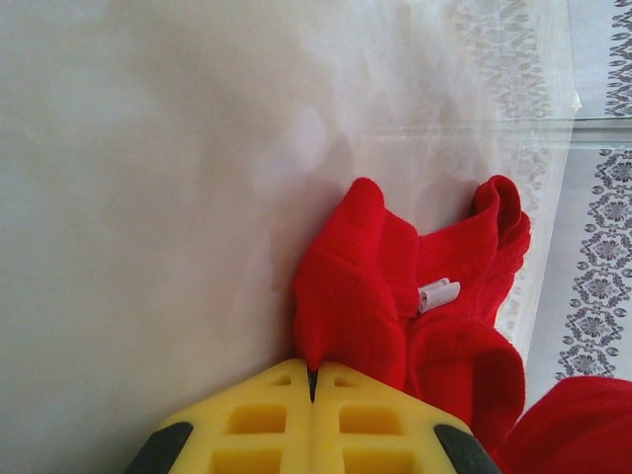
The red t-shirt at (x=375, y=286) lies ahead of the gripper tips, along the gripper axis, by 0.5 centimeters.
Lining my fingers up with the red t-shirt at (x=375, y=286) takes a sideways move of 1.4 centimeters to the right.
